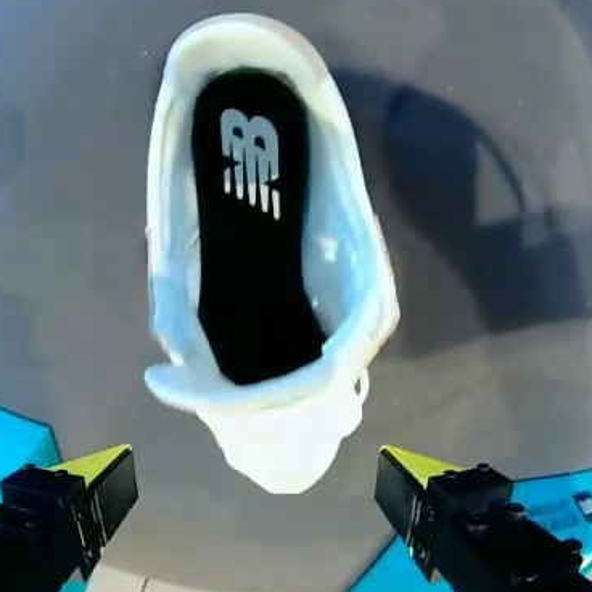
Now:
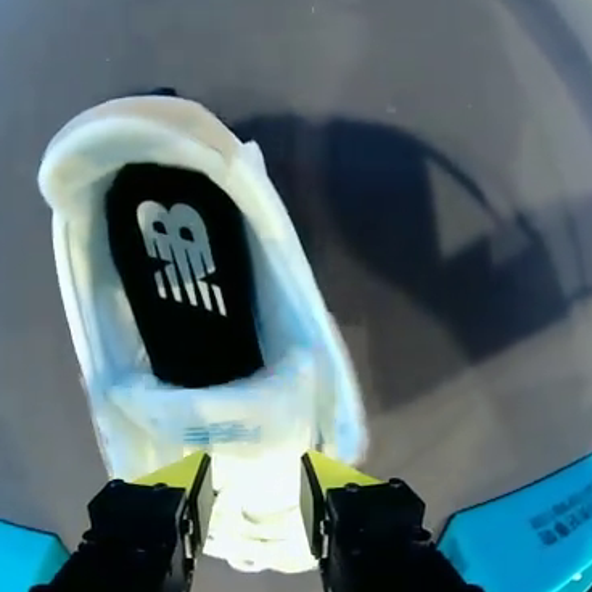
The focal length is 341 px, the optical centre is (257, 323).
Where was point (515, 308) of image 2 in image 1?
[534, 293]
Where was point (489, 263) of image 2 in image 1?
[520, 243]
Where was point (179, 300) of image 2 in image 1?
[240, 197]
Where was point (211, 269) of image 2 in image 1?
[274, 176]
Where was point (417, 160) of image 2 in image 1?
[468, 138]
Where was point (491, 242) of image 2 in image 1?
[523, 226]
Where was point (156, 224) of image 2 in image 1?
[236, 129]
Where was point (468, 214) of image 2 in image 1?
[504, 198]
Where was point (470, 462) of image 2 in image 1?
[468, 436]
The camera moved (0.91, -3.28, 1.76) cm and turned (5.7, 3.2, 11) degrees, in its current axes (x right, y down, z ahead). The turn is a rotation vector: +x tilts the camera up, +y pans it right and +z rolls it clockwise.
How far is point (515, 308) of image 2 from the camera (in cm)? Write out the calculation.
In image 1: (534, 293)
Lens distortion: too large to triangulate
Depth by eye: about 20.7 cm
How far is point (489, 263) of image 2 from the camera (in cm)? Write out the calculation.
In image 1: (520, 243)
Lens distortion: too large to triangulate
Depth by eye: about 19.6 cm
